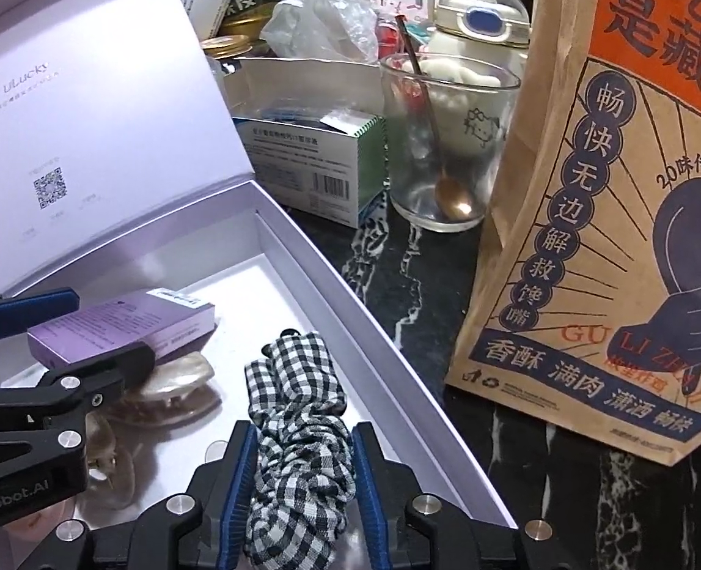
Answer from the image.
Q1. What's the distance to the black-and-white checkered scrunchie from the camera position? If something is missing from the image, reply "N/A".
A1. 111 millimetres

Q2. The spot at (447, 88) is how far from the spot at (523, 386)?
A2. 185 millimetres

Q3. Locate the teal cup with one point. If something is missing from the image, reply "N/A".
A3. N/A

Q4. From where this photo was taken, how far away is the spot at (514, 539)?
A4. 63 millimetres

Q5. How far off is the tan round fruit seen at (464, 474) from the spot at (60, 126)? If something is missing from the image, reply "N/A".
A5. N/A

